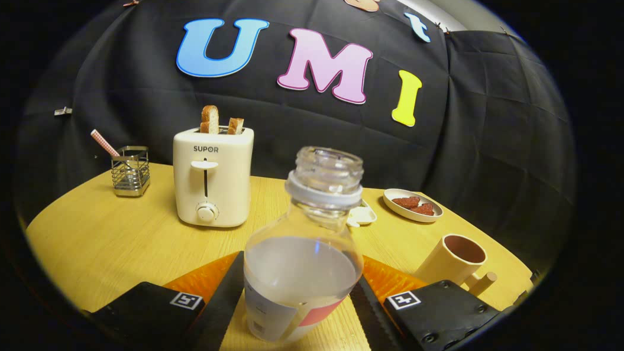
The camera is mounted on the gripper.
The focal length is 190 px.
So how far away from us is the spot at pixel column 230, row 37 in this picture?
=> About 44.1 cm.
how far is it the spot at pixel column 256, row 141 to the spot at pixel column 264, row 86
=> Close to 21.1 cm.
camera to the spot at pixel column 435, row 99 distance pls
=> The spot at pixel column 435, row 99 sits about 85.6 cm away.
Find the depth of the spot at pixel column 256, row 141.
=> The camera is 60.2 cm from the spot at pixel column 256, row 141.
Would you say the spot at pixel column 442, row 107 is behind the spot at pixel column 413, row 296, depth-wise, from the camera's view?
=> Yes.
